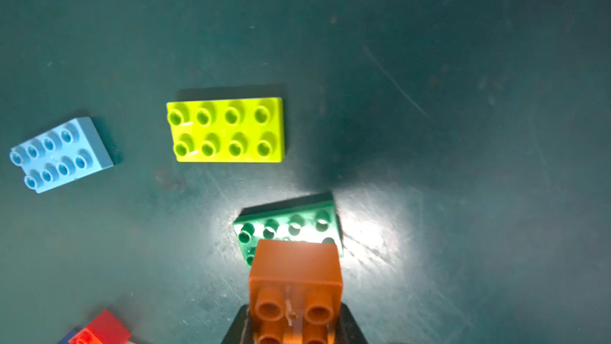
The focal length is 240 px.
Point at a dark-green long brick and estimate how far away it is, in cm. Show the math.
Position in the image: (287, 223)
Edges: (238, 242), (339, 223)
Size in pixels = sqrt((339 - 238)**2 + (242 - 223)**2) = 103 px
Physical size ~ 6.3 cm
Distance from the camera = focal length * physical size / size in pixels = 240 * 6.3 / 103 = 14.7 cm
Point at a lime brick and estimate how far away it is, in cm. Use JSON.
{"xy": [225, 129], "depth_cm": 13.0}
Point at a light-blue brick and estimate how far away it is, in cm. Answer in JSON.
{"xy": [60, 153], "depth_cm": 15.8}
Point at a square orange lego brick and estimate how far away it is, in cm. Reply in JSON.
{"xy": [296, 292], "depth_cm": 7.7}
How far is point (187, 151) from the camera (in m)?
0.135
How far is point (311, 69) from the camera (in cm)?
12.3
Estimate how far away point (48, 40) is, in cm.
14.8
